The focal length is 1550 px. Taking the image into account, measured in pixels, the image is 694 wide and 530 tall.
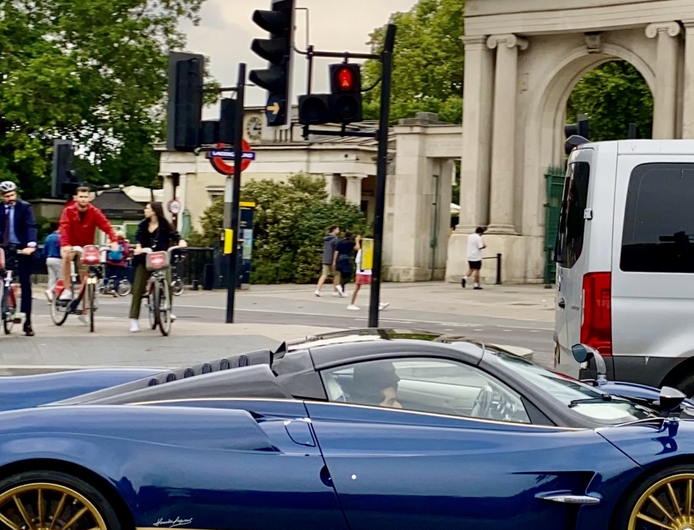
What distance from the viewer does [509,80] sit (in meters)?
47.8

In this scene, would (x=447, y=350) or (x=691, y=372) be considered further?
(x=691, y=372)

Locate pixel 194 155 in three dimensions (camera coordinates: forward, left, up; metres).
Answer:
(60.52, 5.93, 4.27)

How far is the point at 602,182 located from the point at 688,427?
426cm

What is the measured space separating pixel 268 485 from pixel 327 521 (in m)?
0.28

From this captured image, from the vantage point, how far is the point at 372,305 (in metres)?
19.0

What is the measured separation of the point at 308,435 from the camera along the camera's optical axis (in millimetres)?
6499

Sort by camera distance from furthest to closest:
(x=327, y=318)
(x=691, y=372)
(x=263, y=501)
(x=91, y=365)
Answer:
1. (x=327, y=318)
2. (x=91, y=365)
3. (x=691, y=372)
4. (x=263, y=501)

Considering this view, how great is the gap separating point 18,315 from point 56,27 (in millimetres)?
29111

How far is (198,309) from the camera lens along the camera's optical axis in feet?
91.8

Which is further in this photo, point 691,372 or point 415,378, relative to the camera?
point 691,372

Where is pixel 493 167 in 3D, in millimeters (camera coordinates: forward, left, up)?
(47525, -4523, 2996)

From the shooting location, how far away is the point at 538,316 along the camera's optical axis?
103 ft

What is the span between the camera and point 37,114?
47399 millimetres

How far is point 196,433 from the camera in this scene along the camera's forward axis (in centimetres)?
645

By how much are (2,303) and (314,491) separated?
14.0 metres

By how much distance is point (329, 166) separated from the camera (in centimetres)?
5692

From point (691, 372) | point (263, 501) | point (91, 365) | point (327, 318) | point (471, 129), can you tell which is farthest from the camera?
point (471, 129)

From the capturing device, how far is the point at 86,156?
51342 millimetres

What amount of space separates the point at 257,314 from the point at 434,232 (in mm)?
22139

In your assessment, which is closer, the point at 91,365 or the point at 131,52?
the point at 91,365

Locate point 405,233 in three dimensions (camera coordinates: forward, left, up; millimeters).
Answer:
(47472, -1802, 971)

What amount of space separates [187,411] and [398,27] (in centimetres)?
7267
